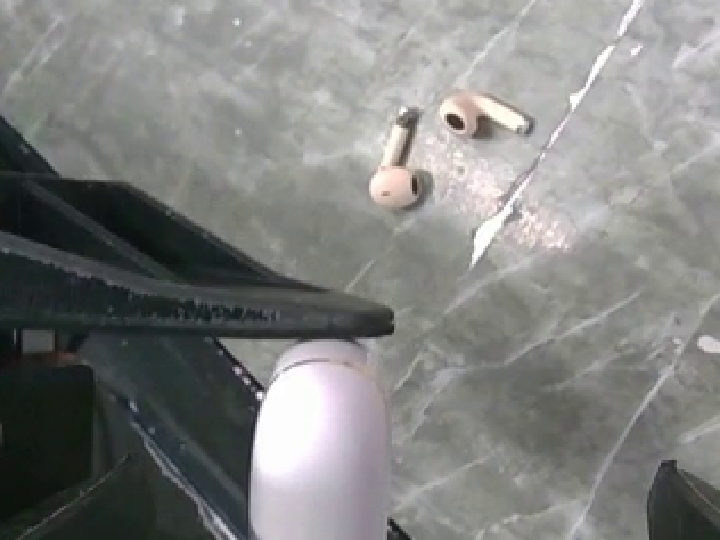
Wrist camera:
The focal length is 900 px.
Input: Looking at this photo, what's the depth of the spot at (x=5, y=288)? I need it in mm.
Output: About 150mm.
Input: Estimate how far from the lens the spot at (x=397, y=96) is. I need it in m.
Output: About 0.344m.
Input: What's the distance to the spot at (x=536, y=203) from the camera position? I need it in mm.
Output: About 311mm.
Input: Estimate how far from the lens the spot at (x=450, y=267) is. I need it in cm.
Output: About 33.2cm.
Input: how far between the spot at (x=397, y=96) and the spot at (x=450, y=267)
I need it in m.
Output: About 0.067m.
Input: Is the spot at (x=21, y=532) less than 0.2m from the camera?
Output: Yes.
